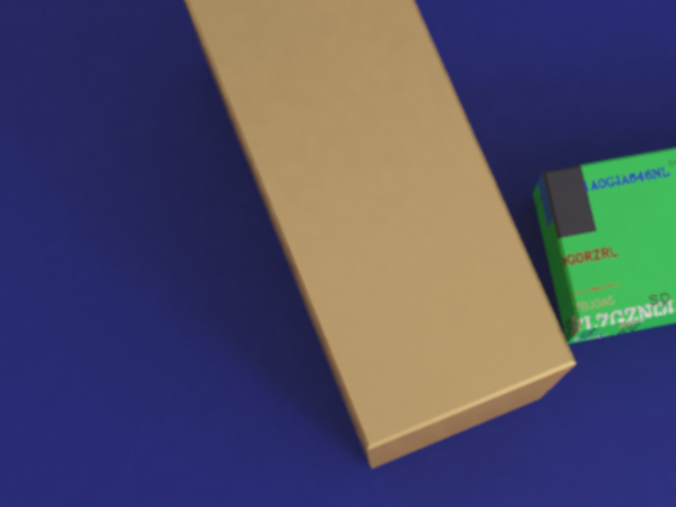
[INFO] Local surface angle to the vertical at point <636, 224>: 90°
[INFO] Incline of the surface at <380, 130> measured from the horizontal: 0°
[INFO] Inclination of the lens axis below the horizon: 75°
